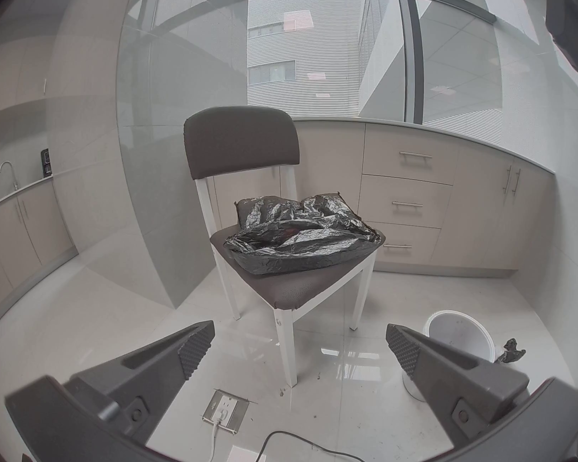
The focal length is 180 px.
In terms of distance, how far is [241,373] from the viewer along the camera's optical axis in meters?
0.522

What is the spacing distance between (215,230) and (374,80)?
131.4 centimetres

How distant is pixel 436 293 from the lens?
780 mm

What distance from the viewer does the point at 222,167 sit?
493 mm

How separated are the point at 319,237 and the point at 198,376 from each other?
25.33 inches

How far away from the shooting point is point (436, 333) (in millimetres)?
443

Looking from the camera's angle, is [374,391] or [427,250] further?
[427,250]

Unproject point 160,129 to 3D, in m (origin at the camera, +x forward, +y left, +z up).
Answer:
(0.591, 0.517, 0.406)

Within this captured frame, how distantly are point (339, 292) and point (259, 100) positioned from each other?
1.416m

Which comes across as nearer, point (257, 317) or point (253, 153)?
point (253, 153)

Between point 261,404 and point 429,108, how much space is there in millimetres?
1720

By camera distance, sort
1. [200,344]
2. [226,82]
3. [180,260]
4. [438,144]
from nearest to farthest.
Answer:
1. [200,344]
2. [438,144]
3. [180,260]
4. [226,82]

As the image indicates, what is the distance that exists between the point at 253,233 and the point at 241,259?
93mm

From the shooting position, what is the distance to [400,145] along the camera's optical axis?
655mm

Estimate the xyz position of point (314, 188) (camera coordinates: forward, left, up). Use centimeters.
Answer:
(84.0, -12.0, 19.8)

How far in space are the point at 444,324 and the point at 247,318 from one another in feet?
2.480

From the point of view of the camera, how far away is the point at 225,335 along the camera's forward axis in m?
0.664

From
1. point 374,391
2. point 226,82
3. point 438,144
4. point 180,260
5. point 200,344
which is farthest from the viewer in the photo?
point 226,82

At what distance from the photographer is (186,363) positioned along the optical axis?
64mm

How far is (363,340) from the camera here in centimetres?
61.7

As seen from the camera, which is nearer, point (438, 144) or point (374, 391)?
point (374, 391)

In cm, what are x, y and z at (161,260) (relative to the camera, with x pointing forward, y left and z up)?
(69.0, 54.5, -12.2)

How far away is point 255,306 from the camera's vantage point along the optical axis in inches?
32.02
